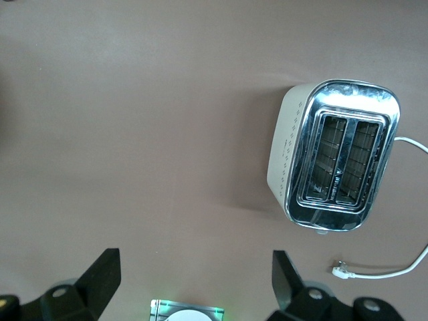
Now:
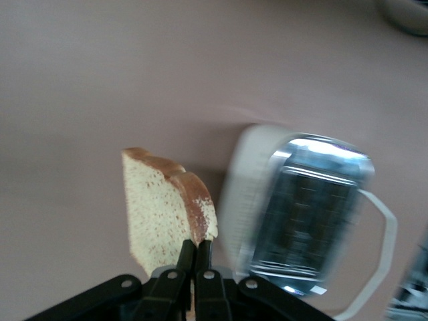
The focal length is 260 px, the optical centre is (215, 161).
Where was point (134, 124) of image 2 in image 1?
[191, 95]
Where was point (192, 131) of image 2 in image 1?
[238, 97]
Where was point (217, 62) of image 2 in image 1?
[255, 35]
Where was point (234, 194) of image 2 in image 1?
[277, 145]
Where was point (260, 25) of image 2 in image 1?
out of view
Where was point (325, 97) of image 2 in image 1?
[361, 54]
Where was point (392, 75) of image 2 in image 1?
out of view
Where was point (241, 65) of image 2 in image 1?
[277, 34]
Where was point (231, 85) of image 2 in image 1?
[269, 53]
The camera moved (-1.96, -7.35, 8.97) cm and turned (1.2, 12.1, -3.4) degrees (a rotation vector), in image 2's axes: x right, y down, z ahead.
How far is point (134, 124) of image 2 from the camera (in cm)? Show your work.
Match in image 1: (191, 95)
Lens distortion: small
With the camera's turn undone = (191, 95) rotated by (-1.2, -12.1, 3.4) degrees = (138, 95)
Disparity in y = 95 − 124 = -29 px
Pixels from centre = 95 − 161 = -66 px
Depth = (focal length × move down − pixels from centre × move ahead) ÷ disparity = (260 × (-7.35) − (-66) × 8.97) ÷ (-29) = (-1911 − (-592.02)) ÷ (-29) = -1318.98 ÷ (-29) = 45.5 cm
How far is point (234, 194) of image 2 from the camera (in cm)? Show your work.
Match in image 1: (277, 145)
Lens distortion: small
With the camera's turn undone = (277, 145) rotated by (-1.2, -12.1, 3.4) degrees = (222, 153)
Disparity in y = 153 − 194 = -41 px
Pixels from centre = 153 − 161 = -8 px
Depth = (focal length × move down − pixels from centre × move ahead) ÷ disparity = (260 × (-7.35) − (-8) × 8.97) ÷ (-41) = (-1911 − (-71.76)) ÷ (-41) = -1839.24 ÷ (-41) = 44.9 cm
